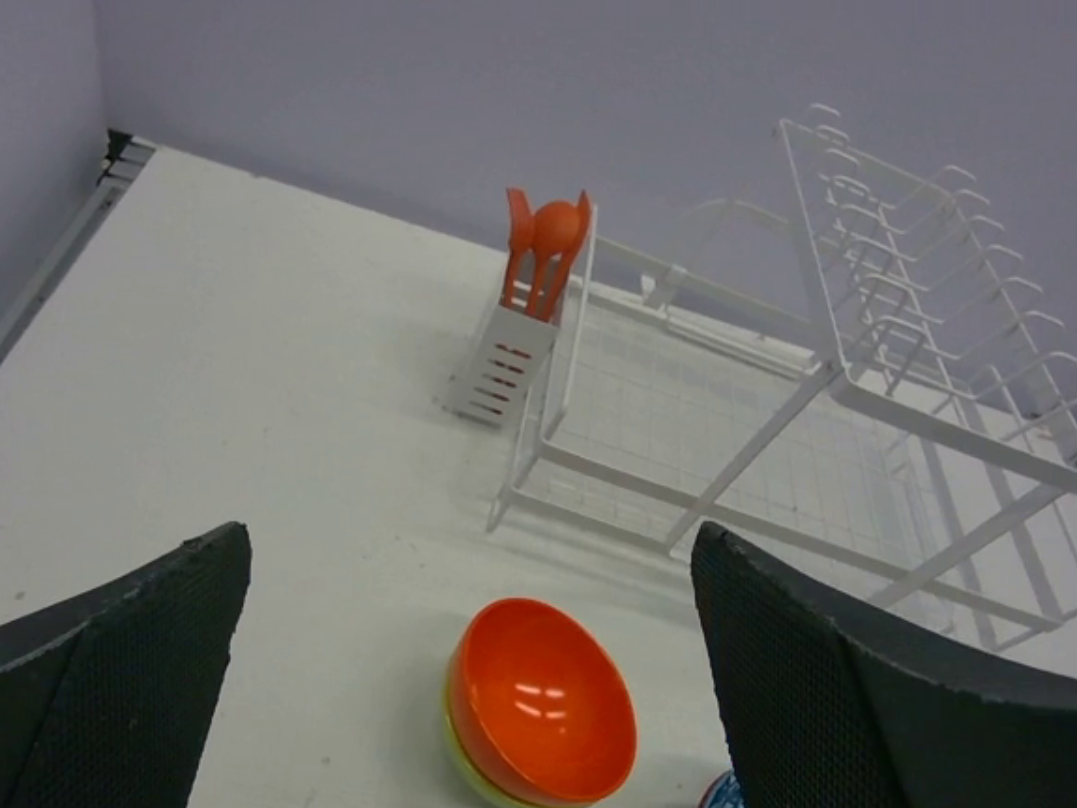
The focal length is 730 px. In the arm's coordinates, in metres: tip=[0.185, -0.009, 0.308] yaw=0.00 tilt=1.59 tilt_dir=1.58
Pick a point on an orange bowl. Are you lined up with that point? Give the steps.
Orange bowl: at (538, 694)
Spot straight below the gripper: below the picture
Offset right in the picture ≈ 0.114 m
Offset up in the picture ≈ 0.103 m
Picture right, in the arm's axes = (cos(yaw), sin(yaw)) = (cos(0.00), sin(0.00)) = (1.000, 0.000)
Picture up, in the arm's axes = (-sin(yaw), cos(yaw)) = (0.000, 1.000)
Move = offset right × picture right + offset up × picture up = 0.114 × (1.000, 0.000) + 0.103 × (0.000, 1.000) = (0.114, 0.103) m
New position = tip + move = (0.185, -0.009) + (0.114, 0.103) = (0.299, 0.094) m
Length of the move = √(0.114² + 0.103²) = 0.154 m
Lined up (within 0.02 m)? 0.154 ≥ 0.02, so no
